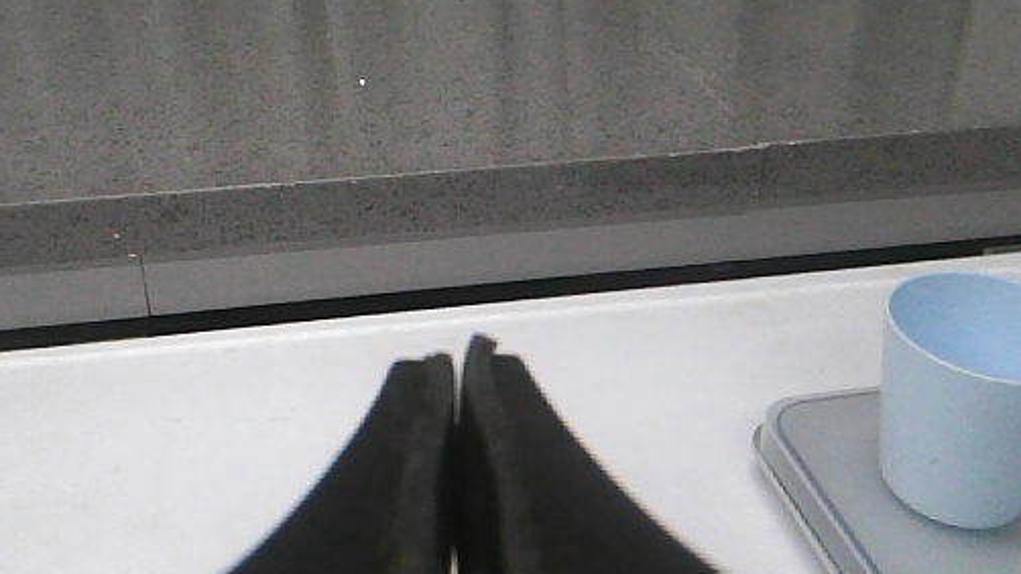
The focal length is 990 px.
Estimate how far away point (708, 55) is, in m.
0.741
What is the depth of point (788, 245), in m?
0.643
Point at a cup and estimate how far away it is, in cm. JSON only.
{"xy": [967, 373], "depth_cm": 35.5}
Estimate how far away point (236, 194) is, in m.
0.554
